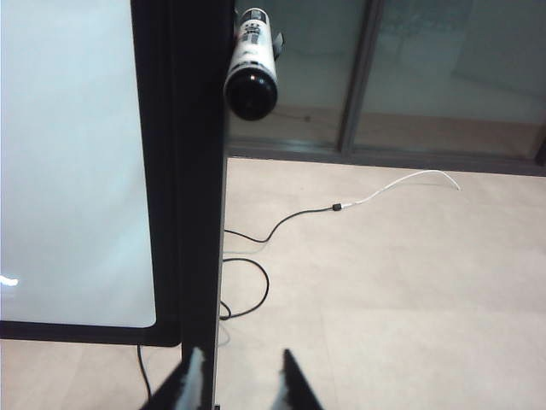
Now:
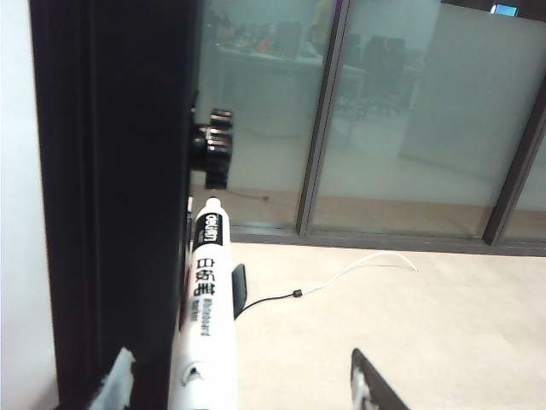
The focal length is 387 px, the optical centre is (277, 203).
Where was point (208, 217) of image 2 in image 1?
[253, 12]
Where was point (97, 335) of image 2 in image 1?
moved
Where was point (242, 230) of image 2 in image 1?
[284, 147]
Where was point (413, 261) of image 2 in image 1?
[457, 181]
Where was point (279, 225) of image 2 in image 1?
[320, 144]
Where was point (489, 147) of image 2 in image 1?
out of view
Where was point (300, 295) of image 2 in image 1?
[340, 208]
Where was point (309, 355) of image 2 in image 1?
[346, 261]
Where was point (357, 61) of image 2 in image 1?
out of view
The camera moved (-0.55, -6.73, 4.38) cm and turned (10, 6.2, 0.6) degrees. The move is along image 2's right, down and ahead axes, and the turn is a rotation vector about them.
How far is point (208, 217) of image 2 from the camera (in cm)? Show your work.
Match in image 1: (253, 12)
Lens distortion: small
Corrected for the turn = (253, 12) rotated by (-10, -6.2, -0.6) degrees = (212, 89)
Parallax in y = 89 - 217 = -128 px
Pixels from centre = 89 - 203 = -114 px
Depth = (focal length × move down - pixels from centre × move ahead) / parallax = (387 × (-6.73) - (-114) × 4.38) / (-128) = (-2604.51 - (-499.32)) / (-128) = -2105.19 / (-128) = 16.4 cm
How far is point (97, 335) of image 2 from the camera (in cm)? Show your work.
Match in image 1: it moved, so can't triangulate
Depth ≈ 10.6 cm
